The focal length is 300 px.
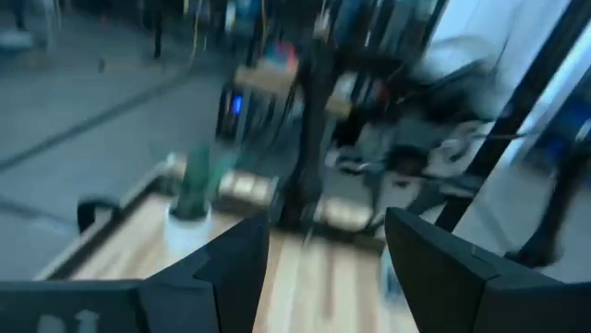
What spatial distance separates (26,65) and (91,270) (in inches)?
138.21

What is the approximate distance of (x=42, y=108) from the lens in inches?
92.48

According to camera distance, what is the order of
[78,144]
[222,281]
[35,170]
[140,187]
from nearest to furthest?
1. [222,281]
2. [140,187]
3. [35,170]
4. [78,144]

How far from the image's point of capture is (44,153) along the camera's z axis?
191.5 centimetres

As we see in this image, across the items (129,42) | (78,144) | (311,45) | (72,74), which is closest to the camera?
(311,45)

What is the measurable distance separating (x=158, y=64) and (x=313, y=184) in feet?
12.533

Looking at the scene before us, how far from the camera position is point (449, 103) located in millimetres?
387

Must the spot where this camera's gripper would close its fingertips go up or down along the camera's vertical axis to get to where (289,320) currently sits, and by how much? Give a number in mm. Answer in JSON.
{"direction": "down", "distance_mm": 262}

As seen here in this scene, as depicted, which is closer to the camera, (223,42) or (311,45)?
(311,45)

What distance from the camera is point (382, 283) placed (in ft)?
2.263

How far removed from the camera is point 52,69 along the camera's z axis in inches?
117.00

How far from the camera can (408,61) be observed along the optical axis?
0.432 m

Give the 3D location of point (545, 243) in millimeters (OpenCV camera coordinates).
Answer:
(587, 176, 703)

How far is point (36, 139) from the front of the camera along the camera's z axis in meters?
2.009

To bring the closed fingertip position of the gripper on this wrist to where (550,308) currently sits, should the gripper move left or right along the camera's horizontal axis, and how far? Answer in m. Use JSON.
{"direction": "right", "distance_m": 0.027}

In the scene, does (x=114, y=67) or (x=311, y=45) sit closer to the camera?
(x=311, y=45)

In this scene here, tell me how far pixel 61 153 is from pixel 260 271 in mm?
2431

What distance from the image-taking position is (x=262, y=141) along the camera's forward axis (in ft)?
8.907

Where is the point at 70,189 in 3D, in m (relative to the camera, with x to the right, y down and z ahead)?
(-1.321, 0.112, 1.716)

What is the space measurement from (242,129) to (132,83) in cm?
151.9

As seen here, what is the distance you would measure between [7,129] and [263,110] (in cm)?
185.7

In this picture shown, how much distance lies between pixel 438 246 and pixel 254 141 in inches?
103.84

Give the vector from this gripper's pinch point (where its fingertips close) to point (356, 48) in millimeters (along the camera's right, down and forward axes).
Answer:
(97, -240, 434)

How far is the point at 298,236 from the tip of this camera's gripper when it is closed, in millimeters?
660

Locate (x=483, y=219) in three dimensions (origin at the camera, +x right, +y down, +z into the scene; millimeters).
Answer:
(1539, 414, 2467)

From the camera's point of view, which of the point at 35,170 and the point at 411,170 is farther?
the point at 35,170

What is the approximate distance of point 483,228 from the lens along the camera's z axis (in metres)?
2.344
